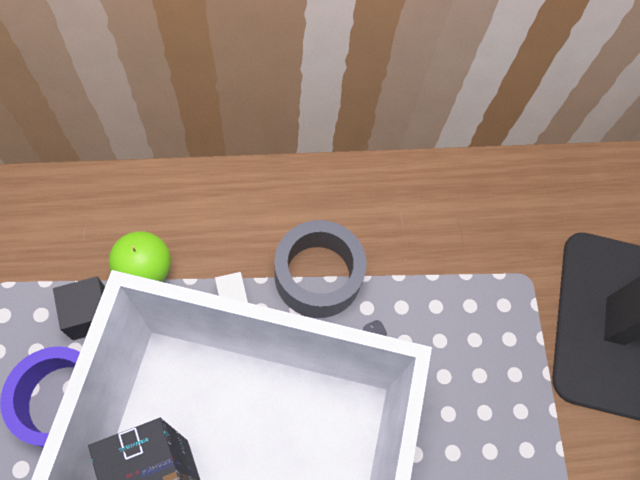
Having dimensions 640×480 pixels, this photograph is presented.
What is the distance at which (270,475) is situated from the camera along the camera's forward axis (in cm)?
69.0

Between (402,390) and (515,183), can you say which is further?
(515,183)

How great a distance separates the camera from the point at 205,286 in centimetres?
77.0

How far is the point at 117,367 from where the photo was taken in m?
0.639

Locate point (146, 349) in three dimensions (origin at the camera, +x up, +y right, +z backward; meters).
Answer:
(-0.124, -0.197, -0.733)

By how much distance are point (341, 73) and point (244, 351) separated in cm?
45.8

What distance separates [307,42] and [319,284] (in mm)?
345

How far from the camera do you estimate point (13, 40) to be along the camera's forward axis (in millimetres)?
841

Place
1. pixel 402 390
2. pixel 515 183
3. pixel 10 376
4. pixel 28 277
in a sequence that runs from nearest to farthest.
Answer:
pixel 402 390
pixel 10 376
pixel 28 277
pixel 515 183

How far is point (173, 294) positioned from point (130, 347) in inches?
4.70

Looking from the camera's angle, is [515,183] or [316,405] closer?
[316,405]

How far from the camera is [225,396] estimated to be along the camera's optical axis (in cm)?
71.9

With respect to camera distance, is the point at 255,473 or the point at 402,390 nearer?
the point at 402,390

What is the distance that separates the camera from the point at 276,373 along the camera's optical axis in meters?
0.732

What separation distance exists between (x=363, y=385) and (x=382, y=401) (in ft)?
0.090

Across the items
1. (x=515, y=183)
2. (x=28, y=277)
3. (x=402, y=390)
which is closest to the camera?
(x=402, y=390)

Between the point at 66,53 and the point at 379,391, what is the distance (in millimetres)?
606

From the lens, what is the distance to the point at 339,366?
0.682 metres

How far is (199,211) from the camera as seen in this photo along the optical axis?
0.810 m

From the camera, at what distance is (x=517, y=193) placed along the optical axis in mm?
850

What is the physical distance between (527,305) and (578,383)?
0.347 feet

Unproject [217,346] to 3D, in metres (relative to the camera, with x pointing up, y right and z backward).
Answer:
(-0.120, -0.116, -0.729)

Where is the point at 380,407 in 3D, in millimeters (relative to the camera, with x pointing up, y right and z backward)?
(-188, 68, -725)
